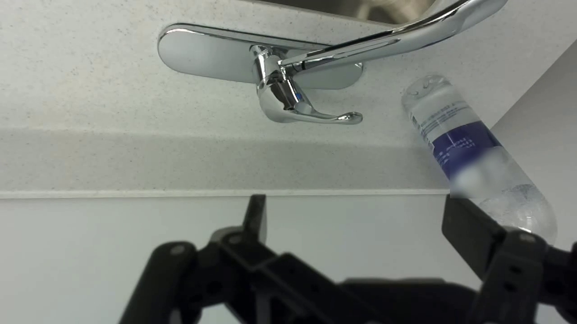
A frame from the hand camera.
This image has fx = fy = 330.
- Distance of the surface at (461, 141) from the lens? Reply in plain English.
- It's roughly 42.2 cm from the lens.
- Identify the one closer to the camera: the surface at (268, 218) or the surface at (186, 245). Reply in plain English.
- The surface at (186, 245) is the nearer one.
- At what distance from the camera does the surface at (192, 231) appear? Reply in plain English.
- The camera is 39.2 cm from the surface at (192, 231).
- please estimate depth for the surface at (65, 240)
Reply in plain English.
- The surface at (65, 240) sits about 35.0 cm away.
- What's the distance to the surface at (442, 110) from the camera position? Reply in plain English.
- Somewhere near 45.6 cm.
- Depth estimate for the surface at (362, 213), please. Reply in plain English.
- Around 46.7 cm.
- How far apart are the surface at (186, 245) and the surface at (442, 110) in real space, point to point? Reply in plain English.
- I'd say 43.5 cm.
